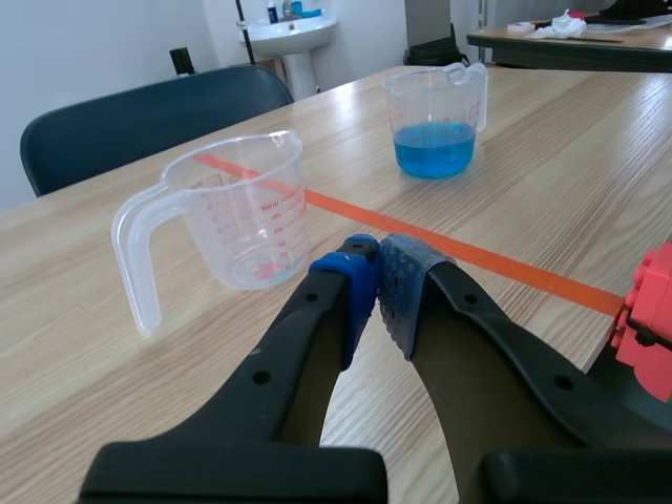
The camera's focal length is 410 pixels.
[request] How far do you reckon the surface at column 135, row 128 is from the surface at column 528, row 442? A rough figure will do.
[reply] About 72 centimetres.
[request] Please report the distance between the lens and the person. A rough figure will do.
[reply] I can't spot any person.
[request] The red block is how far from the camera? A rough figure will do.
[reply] About 20 centimetres.
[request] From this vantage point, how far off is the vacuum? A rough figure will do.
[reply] I can't see the vacuum here.
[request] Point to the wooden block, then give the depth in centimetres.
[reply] There isn't a wooden block in this view.
